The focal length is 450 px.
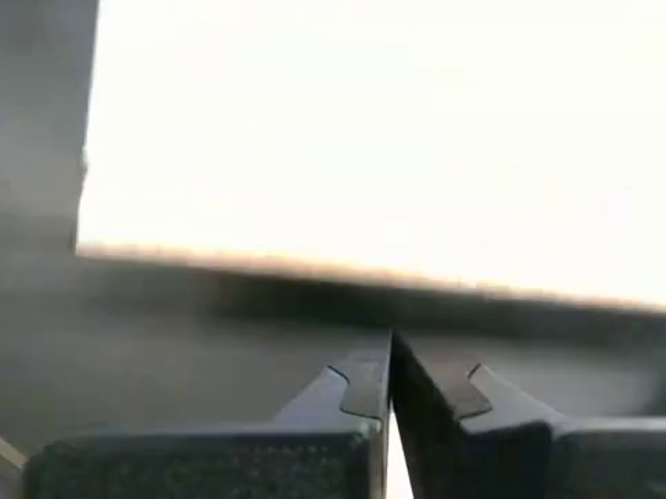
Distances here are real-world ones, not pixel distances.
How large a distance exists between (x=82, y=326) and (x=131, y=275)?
3.7 cm

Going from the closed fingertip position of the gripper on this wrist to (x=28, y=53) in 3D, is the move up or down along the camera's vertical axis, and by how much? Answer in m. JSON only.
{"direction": "up", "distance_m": 0.119}

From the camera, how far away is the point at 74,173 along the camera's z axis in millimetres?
237

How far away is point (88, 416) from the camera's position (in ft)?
0.794

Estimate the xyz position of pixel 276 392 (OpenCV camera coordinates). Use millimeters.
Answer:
(-31, 79, 250)

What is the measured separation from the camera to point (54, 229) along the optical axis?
23.8cm

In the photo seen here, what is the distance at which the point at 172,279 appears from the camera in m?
0.243

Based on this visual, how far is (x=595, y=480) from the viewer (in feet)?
0.112

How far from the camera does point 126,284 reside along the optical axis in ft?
0.792

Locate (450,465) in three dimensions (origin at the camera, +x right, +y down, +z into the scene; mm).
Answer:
(16, 30, 62)

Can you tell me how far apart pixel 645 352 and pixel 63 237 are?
0.335 metres

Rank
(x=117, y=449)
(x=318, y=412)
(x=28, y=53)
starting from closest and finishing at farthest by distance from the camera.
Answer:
(x=117, y=449) < (x=318, y=412) < (x=28, y=53)

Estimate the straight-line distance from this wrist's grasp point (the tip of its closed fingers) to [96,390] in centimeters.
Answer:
20.1

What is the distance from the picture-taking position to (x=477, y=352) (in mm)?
255

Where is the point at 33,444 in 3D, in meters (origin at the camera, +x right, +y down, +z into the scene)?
(-0.157, 0.103, 0.240)

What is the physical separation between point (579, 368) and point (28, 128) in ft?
1.082

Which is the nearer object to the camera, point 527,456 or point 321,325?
point 527,456

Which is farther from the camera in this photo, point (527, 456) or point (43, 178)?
point (43, 178)

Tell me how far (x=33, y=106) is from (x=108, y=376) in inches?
5.72

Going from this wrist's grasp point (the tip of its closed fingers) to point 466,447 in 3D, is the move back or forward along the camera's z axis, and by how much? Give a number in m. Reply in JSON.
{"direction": "back", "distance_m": 0.054}

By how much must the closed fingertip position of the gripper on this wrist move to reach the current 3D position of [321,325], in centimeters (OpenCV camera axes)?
(-2.1, 2.3, 14.1)

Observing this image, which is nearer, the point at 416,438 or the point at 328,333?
the point at 416,438

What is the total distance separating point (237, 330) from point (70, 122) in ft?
0.455

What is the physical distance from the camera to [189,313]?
0.244 m

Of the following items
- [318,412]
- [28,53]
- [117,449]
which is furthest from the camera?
[28,53]

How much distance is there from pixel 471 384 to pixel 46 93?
10.14 inches

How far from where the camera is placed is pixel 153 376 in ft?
0.801
